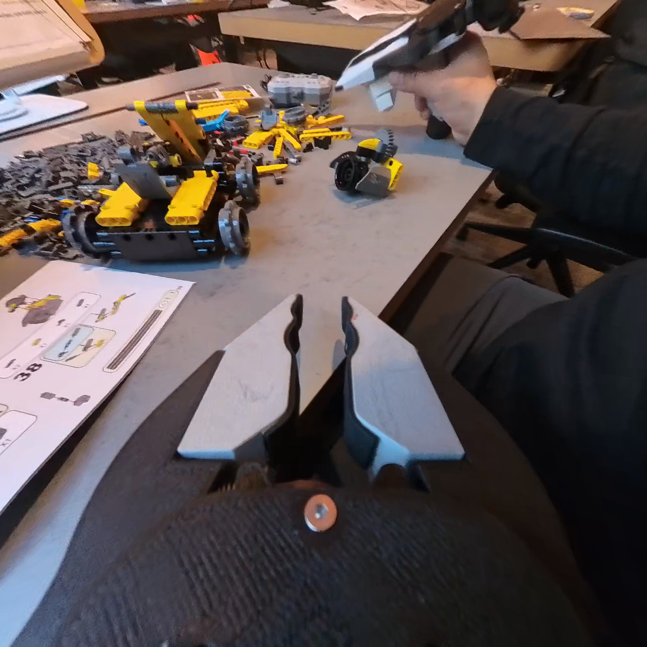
depth of the grey table near <315, 238>
[millimeters] A rough figure will do. Spell it out. two hundred forty-one millimetres
Could you check which is nearer to the camera, the open instruction booklet near <70, 350> or the office chair near <560, 245>? the open instruction booklet
Where along the depth axis is the point at <161, 619>, counting from the camera in millimeters? A rough figure will do. Spell it out. thirty-nine millimetres
How far are the open instruction booklet near <70, 350> and the office chair near <560, 245> from each other in millimeters? A rough figure will do. Spell it out. four hundred sixty-three millimetres
